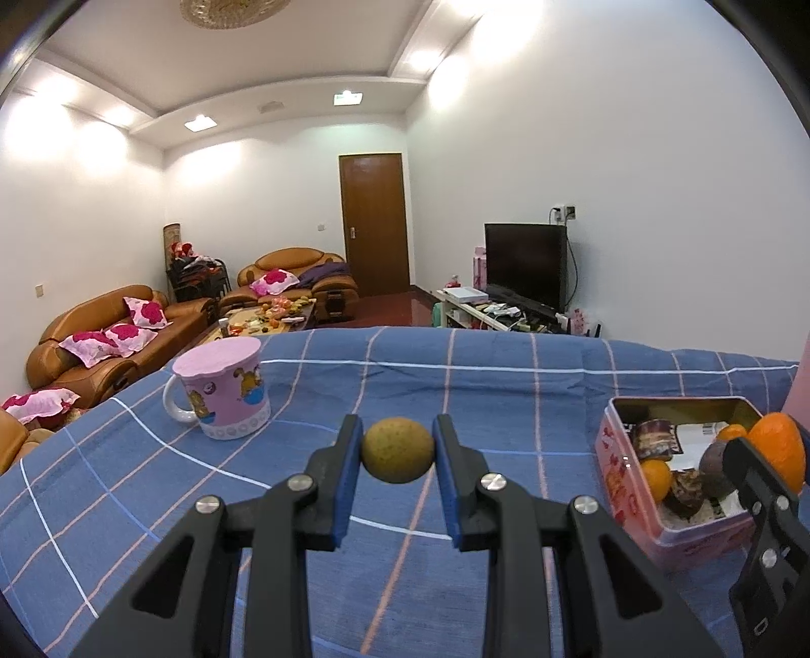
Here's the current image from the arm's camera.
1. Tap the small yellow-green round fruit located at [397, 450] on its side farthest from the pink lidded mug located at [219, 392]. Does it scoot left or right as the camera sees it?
left
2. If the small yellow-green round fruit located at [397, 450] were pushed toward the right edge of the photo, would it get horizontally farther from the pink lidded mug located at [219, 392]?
yes
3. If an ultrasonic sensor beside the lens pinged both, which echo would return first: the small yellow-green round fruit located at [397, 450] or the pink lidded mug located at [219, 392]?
the small yellow-green round fruit
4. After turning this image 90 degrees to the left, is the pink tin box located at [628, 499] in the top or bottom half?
top
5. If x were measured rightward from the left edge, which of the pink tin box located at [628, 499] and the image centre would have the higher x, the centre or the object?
the object
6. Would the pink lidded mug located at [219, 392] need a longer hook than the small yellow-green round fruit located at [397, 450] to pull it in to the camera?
yes
